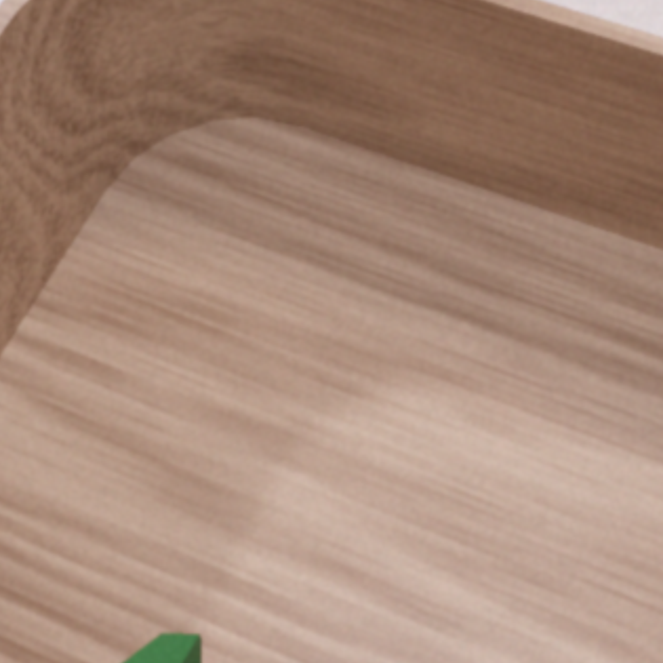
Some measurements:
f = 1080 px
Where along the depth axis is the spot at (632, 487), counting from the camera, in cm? ~24.6cm
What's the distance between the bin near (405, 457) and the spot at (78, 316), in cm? ~9.1cm
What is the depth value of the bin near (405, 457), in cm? ~25.4cm
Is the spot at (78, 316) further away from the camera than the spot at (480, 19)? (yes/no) yes
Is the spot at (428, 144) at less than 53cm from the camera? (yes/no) yes
